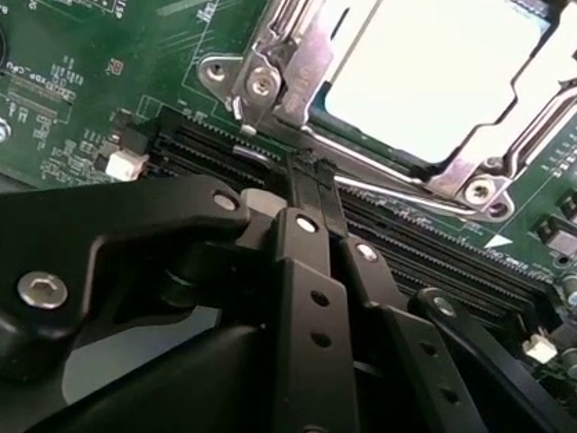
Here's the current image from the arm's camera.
Checking: how far is the cpu cover located at (x=299, y=2) from my camera right now? Report lengths in inches. Leave out the unit. 5.1
Given point (x=515, y=168) and point (x=403, y=46), return the one closer to the camera. point (x=403, y=46)
Looking at this photo, would you say point (x=570, y=342) is nearer to the camera than point (x=85, y=44)? no
